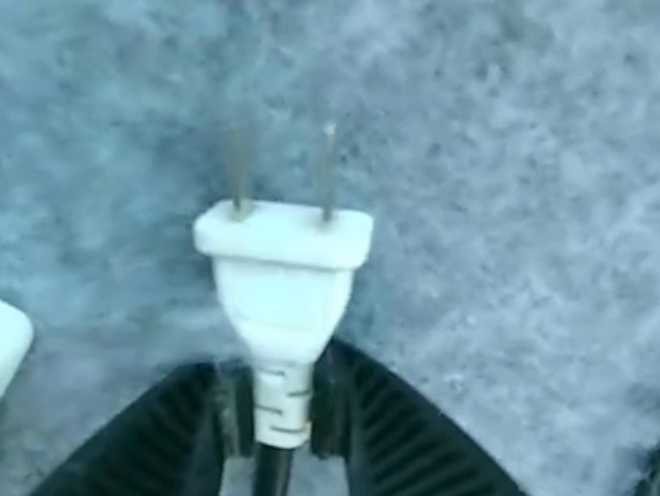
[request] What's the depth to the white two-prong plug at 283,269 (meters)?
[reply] 0.100 meters
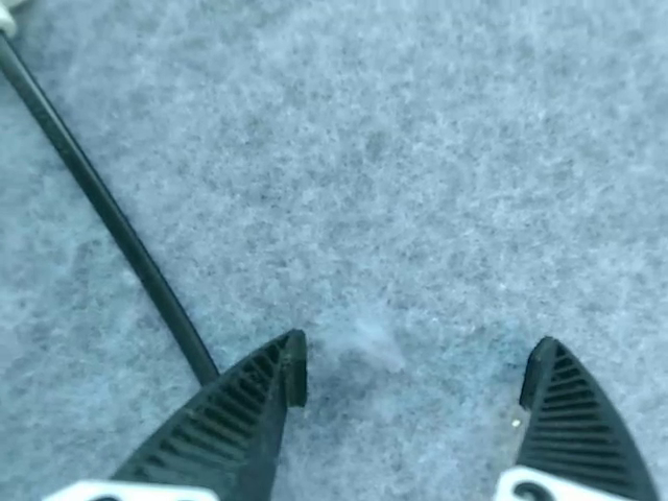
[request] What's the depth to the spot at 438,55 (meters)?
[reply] 0.118 meters
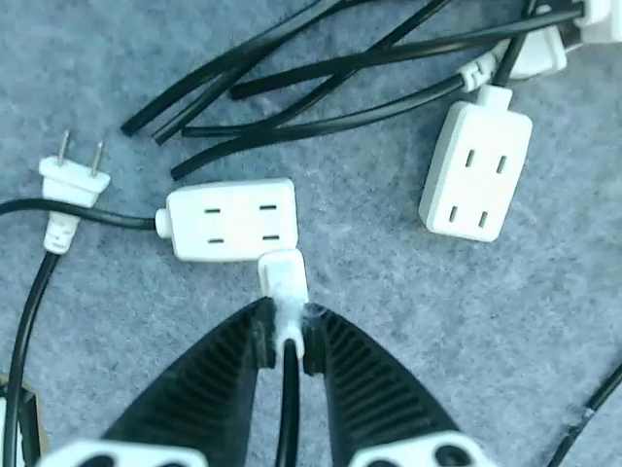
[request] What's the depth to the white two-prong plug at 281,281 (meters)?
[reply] 0.137 meters
